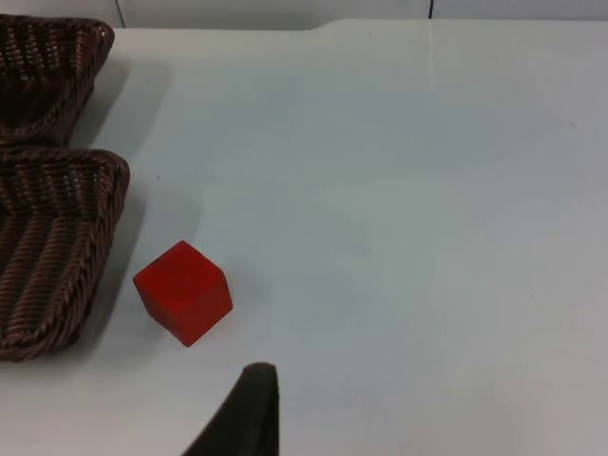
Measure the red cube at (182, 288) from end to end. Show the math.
Actual span ≈ 6.5 cm
Opposite edges: (156, 259), (213, 324)
Span in pixels = √((213 - 156)² + (324 - 259)²) = 86 px
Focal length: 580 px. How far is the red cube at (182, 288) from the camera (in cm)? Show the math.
Distance from the camera = focal length × actual span / span in pixels = 580 × 6.5 / 86 = 43.8 cm
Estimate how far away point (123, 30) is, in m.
0.73
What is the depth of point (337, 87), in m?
0.64
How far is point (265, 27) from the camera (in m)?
0.76
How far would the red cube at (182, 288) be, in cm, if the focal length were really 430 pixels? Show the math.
Distance from the camera = focal length × actual span / span in pixels = 430 × 6.5 / 86 = 32.5 cm
